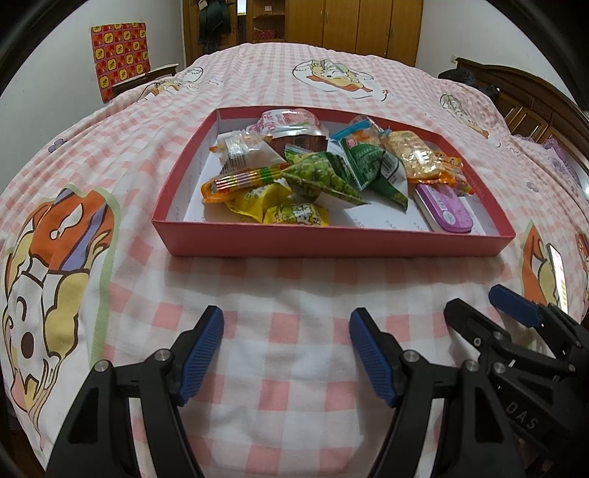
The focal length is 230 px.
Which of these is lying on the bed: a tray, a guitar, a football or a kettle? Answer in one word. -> Tray
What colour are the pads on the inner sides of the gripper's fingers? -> The pads are blue.
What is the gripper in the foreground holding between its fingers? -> The gripper is not holding anything between its fingers.
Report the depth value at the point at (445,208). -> 146 mm
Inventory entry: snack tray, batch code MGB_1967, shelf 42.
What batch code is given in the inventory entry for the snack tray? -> The batch code is MGB_1967.
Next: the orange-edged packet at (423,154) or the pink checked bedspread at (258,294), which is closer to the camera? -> the pink checked bedspread
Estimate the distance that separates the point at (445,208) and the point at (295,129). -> 140 mm
